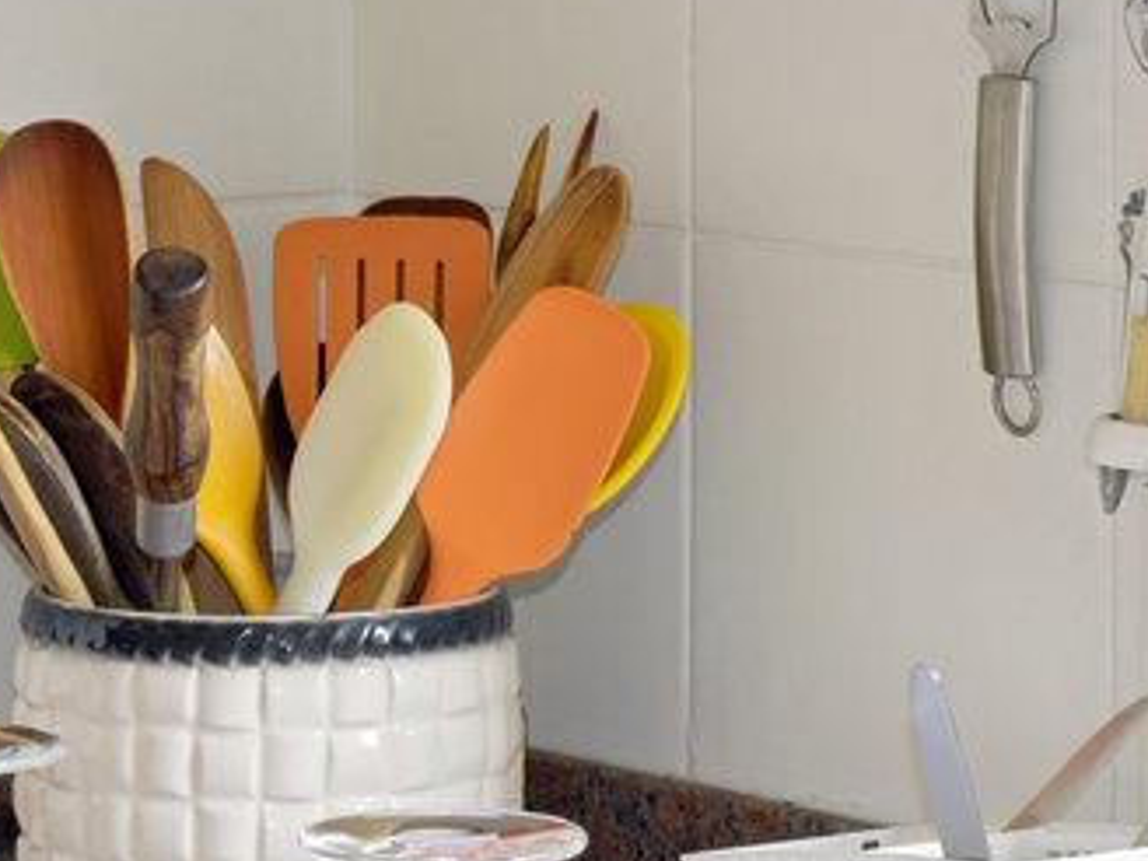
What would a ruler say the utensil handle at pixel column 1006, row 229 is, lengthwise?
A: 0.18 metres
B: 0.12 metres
B
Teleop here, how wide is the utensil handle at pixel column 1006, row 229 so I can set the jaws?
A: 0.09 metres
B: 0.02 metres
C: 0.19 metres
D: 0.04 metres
B
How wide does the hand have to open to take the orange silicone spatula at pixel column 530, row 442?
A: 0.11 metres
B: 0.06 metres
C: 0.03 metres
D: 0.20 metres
B
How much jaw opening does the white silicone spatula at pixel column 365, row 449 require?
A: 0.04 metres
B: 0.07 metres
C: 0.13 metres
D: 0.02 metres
A
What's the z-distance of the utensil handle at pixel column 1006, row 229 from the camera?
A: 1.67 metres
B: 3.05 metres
A
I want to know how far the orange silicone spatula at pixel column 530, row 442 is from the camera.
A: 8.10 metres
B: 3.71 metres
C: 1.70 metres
C
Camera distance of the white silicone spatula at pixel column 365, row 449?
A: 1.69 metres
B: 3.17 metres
A
